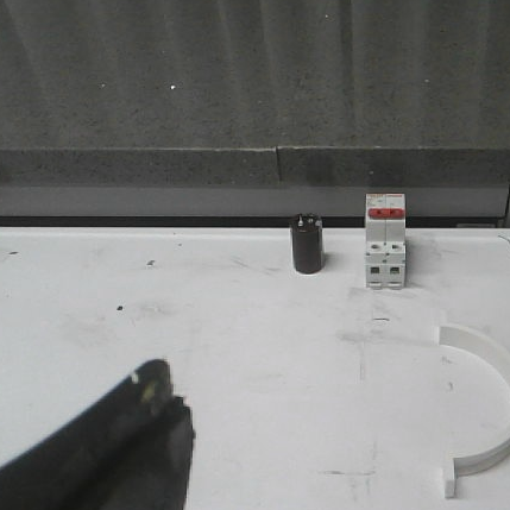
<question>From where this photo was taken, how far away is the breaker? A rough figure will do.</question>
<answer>510 mm.</answer>
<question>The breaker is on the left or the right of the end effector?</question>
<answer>Right.</answer>
